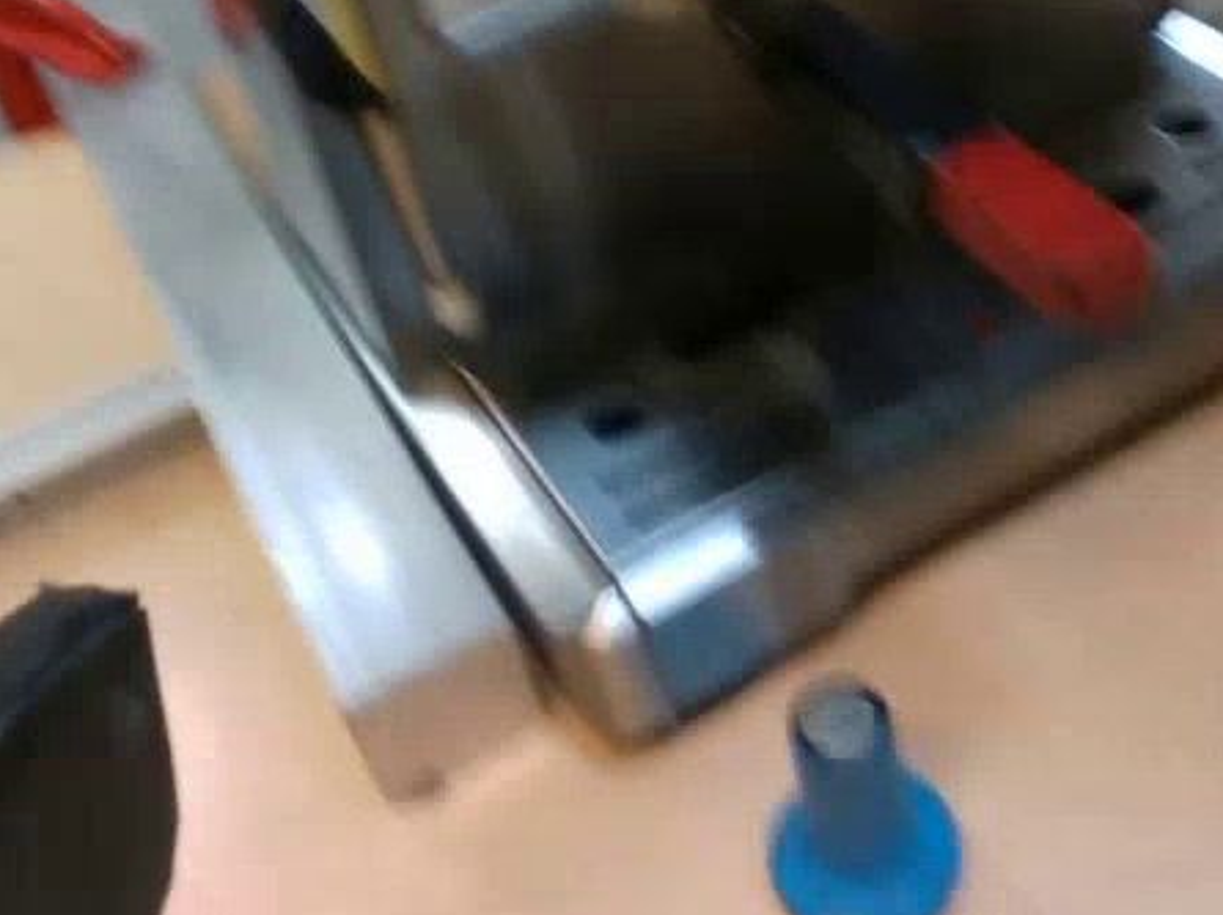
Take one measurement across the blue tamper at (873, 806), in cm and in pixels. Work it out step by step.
Physical span ≈ 4.5 cm
Opposite edges: (779, 806), (946, 806)
Span in the image = 946 - 779 = 167 px
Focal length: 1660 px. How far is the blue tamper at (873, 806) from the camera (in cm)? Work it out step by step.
Distance from the camera = focal length * physical span / span in the image = 1660 * 4.5 / 167 = 44.7 cm
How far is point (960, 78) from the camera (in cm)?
58.4
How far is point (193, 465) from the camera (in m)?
0.611
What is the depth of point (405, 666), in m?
0.460
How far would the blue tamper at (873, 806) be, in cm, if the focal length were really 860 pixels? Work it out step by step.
Distance from the camera = focal length * physical span / span in the image = 860 * 4.5 / 167 = 23.2 cm
